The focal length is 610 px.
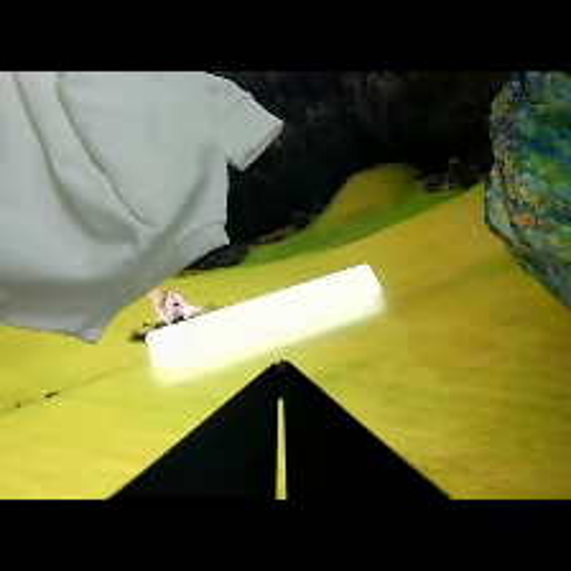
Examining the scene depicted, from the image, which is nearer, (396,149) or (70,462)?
(70,462)

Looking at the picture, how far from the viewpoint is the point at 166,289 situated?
1.857 feet

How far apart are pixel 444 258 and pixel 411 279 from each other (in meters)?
0.043

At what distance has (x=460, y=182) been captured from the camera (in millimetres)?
647

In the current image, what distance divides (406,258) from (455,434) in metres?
0.192

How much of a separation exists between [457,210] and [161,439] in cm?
37.2

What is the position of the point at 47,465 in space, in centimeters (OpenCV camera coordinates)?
(-17.0, 13.2, 47.4)

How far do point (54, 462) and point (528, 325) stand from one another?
408 millimetres

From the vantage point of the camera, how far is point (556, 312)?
0.533 metres

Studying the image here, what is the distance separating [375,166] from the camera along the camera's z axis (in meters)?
0.648

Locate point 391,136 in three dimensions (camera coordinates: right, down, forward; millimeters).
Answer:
(136, -173, 665)

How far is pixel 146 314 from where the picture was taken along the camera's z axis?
0.544 meters

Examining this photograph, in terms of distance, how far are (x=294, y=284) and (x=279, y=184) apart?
0.362 ft

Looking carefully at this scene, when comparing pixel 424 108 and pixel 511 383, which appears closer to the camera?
pixel 511 383

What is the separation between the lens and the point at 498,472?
0.445 meters

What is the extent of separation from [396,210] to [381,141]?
0.088 meters

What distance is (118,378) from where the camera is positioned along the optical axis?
51.1 centimetres

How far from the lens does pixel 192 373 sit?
51.8 cm

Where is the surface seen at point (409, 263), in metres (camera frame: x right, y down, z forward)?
(0.138, -0.031, 0.593)

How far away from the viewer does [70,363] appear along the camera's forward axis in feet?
1.695
